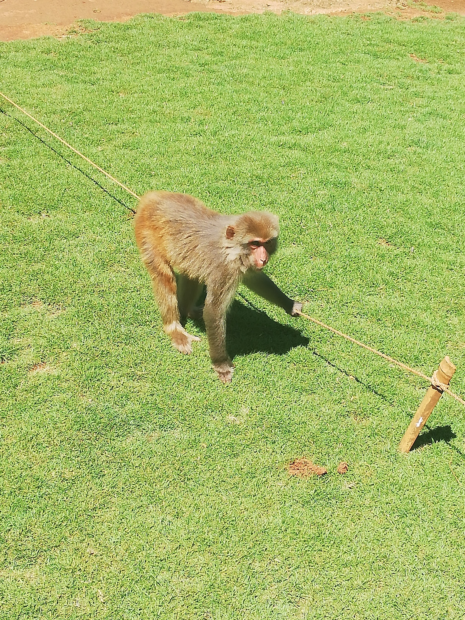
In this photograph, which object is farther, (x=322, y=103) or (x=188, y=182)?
(x=322, y=103)

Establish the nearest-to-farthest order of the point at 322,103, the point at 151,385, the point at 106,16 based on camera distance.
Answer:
the point at 151,385 → the point at 322,103 → the point at 106,16

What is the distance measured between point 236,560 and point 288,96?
7769 mm

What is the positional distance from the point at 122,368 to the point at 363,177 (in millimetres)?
4506

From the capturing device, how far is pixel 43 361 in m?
4.63

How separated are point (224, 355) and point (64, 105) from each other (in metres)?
5.92

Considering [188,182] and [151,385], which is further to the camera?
[188,182]

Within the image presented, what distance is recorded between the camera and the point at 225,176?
276 inches

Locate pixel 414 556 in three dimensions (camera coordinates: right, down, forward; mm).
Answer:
(1226, 1665, 3502)

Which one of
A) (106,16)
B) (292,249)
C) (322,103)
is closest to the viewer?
(292,249)

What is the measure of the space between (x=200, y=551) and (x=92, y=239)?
3.70 meters

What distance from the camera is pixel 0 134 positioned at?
24.8ft

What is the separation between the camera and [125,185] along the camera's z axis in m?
6.73

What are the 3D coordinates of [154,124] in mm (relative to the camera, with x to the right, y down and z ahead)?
(-1206, -2870, 8023)

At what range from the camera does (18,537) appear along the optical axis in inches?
137

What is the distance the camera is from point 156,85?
354 inches

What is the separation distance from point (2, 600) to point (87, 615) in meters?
0.54

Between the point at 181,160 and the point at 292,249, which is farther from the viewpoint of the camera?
the point at 181,160

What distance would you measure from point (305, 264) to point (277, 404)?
1.98m

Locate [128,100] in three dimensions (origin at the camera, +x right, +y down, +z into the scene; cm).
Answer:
(-171, -345, 855)

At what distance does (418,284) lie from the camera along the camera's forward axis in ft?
18.4

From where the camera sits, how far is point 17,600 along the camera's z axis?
3.19 meters

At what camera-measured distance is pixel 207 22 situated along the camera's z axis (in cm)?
1140
